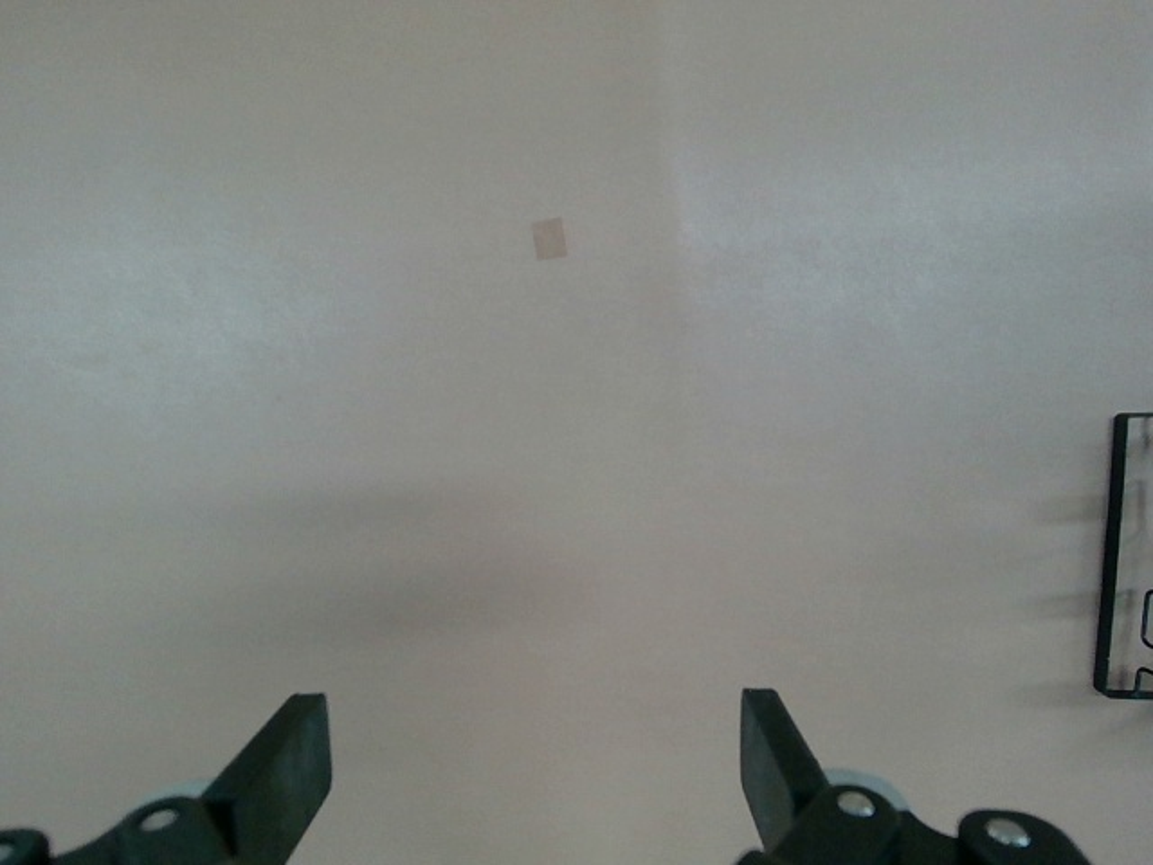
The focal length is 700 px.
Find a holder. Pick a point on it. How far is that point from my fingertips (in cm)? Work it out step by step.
Where the fingertips would meet: pixel (538, 704), depth ≈ 16.4 cm
Holder: pixel (1125, 559), depth ≈ 54.8 cm
Forward = object depth − fingertip depth = 54.8 − 16.4 = 38.4 cm
Right of the fingertips ≈ 44.0 cm
Down from the fingertips ≈ 3.2 cm
Distance = √(forward² + right² + down²) = √(38.4² + 44.0² + 3.2²) = 58.5 cm
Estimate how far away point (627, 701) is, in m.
0.58
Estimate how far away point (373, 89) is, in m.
0.53
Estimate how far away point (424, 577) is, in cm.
57.6
